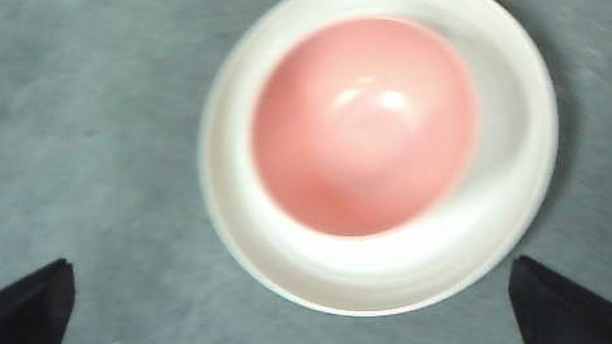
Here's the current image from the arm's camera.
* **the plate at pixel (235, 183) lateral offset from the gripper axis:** Left: 3.5cm.
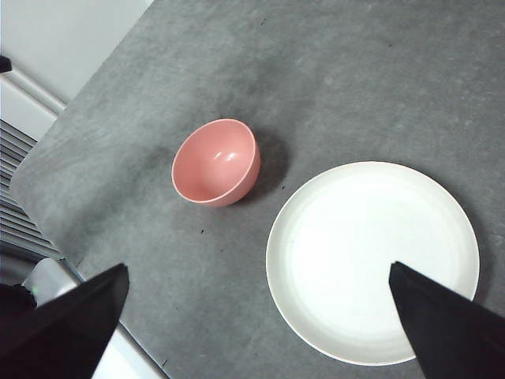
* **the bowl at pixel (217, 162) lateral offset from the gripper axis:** Left: 5.8cm.
